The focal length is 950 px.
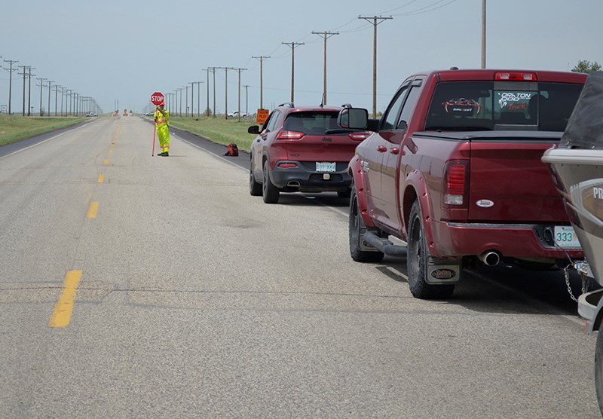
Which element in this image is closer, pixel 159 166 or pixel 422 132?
pixel 422 132

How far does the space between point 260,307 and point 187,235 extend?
481 cm

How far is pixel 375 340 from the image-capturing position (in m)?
6.87

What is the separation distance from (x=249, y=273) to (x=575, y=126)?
5025 mm

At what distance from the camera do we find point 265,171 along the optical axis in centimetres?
1742

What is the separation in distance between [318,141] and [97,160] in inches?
600

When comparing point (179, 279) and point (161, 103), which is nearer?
point (179, 279)

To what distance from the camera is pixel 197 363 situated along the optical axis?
20.2ft

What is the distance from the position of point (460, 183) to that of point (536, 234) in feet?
2.42

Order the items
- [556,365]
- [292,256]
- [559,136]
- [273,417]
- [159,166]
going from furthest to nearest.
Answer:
[159,166], [292,256], [559,136], [556,365], [273,417]

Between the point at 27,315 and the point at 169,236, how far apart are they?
500 centimetres

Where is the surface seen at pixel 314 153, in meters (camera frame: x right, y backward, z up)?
(0.23, -16.64, 0.98)

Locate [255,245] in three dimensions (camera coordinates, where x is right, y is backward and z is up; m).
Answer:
(-0.58, -11.86, -0.45)

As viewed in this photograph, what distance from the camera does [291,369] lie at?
6031 millimetres

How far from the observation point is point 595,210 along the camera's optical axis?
4961 mm

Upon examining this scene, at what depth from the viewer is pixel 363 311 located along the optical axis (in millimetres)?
7926

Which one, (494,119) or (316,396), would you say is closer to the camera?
(316,396)

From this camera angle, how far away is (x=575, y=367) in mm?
6203

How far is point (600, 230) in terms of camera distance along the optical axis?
16.2 ft

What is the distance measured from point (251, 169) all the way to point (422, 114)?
10702 millimetres

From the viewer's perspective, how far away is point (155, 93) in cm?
3928

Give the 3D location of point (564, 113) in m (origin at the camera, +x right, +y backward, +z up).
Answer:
(2.46, -8.91, 0.90)

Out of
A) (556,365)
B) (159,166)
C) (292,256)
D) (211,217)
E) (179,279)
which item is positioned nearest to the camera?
(556,365)
